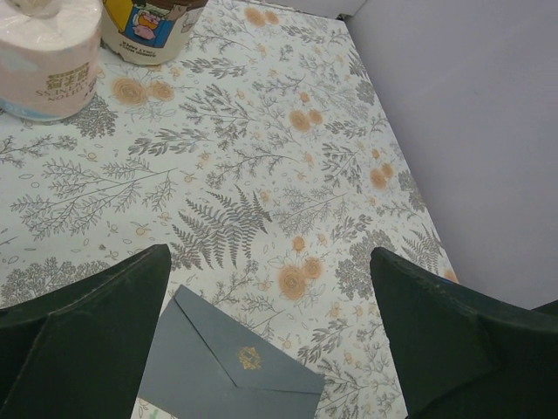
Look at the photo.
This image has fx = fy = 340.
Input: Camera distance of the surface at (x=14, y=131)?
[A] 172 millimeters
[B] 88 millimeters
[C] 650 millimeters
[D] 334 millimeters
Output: D
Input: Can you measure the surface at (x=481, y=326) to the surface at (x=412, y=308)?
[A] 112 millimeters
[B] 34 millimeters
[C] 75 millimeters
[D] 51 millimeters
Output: B
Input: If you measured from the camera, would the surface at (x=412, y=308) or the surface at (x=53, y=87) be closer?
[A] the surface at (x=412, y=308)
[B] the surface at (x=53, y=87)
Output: A
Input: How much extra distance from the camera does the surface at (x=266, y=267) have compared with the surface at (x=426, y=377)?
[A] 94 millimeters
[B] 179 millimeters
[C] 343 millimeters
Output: C
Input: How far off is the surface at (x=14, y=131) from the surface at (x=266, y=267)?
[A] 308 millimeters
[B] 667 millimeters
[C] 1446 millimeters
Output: A
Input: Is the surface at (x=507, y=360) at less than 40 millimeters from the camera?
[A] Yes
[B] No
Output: B
